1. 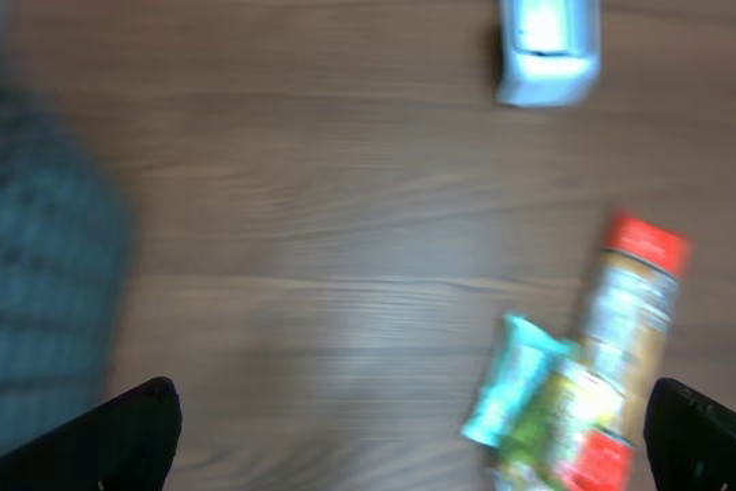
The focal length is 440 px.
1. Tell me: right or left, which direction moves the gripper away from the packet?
left
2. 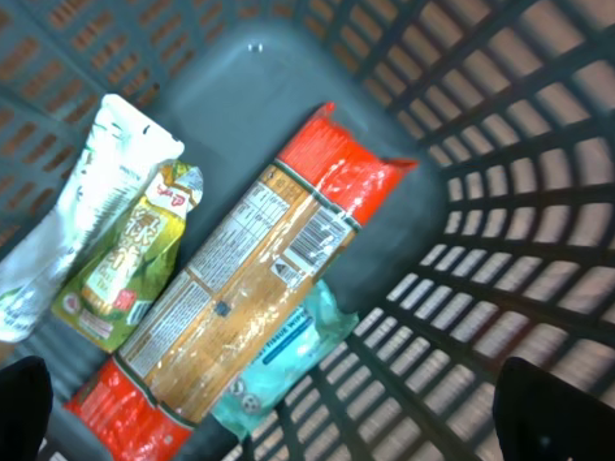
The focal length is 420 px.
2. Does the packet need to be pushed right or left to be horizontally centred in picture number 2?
right
